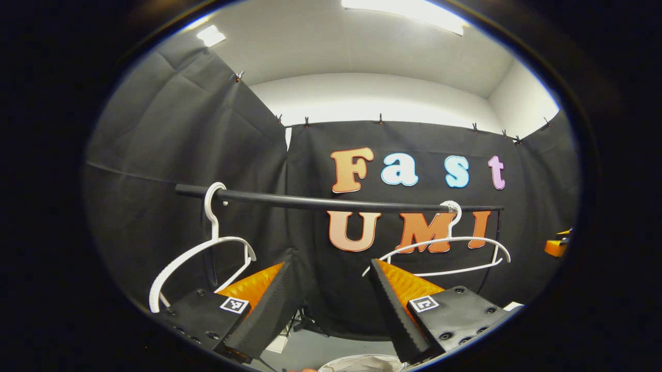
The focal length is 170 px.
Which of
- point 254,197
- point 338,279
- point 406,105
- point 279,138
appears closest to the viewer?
point 254,197

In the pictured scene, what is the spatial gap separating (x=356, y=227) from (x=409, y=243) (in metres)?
0.361

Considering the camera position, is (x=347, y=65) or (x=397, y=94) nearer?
(x=397, y=94)

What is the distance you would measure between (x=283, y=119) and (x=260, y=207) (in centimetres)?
98.9

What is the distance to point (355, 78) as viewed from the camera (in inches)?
64.69

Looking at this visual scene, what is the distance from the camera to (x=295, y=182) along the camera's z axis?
1.215 m

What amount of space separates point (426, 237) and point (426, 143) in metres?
0.737

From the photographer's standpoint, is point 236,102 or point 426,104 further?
point 426,104

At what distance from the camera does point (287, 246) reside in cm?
106.3

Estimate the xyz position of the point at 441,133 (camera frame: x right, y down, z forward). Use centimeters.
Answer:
(83.9, -47.5, 99.0)

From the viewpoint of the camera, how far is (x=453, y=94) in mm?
1339

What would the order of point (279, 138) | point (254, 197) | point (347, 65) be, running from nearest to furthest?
point (254, 197), point (279, 138), point (347, 65)

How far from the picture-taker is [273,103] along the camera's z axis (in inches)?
68.51

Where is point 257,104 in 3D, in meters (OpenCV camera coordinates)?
(-0.466, -0.600, 0.849)

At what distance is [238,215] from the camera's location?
0.676 m

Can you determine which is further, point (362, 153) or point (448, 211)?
point (362, 153)

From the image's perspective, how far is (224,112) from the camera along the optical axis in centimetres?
57.2

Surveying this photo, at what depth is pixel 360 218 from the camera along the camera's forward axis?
1.032m

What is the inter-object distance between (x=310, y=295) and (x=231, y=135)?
4.363ft

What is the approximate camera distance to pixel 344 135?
122.5 cm

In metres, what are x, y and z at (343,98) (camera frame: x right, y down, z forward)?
(0.129, -1.105, 1.553)

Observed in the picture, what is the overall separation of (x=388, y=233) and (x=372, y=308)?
673mm

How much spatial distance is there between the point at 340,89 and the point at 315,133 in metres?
0.870
